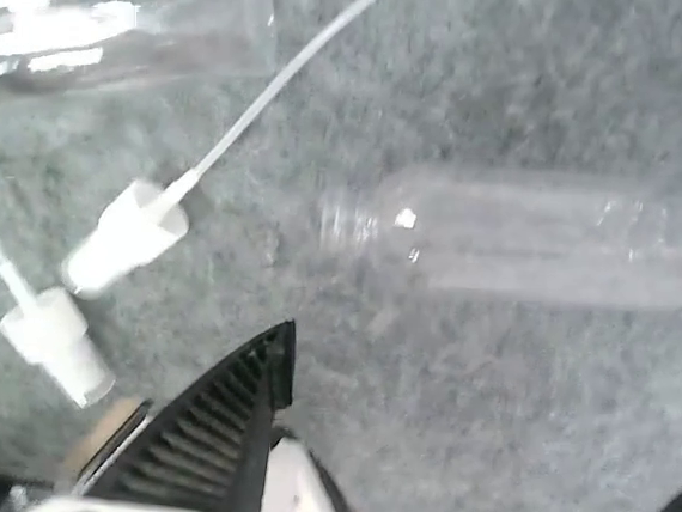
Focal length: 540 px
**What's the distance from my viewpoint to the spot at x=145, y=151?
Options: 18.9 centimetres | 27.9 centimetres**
18.9 centimetres

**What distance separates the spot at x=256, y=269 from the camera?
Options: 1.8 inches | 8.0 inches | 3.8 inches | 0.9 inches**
8.0 inches

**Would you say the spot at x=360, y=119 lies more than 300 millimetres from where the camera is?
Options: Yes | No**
No

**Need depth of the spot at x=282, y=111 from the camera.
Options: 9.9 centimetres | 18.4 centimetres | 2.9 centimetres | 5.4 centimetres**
18.4 centimetres

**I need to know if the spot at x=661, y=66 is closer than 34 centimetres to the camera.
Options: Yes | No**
Yes

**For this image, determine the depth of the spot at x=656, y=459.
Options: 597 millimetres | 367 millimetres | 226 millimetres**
226 millimetres

